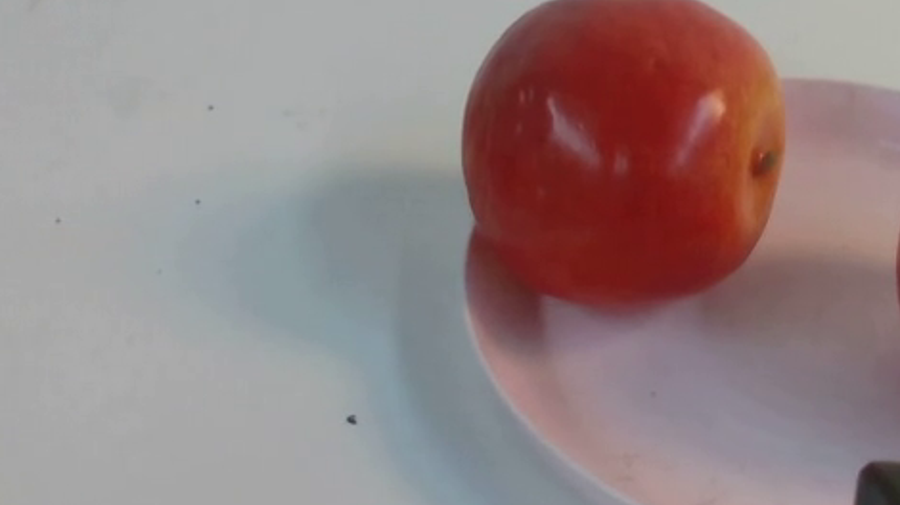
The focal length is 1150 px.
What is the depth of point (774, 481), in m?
0.262
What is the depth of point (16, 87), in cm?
39.2
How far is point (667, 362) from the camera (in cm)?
29.0
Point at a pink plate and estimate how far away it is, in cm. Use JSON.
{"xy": [665, 423], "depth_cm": 27.5}
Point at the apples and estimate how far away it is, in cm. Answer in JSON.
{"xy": [621, 144], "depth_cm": 25.0}
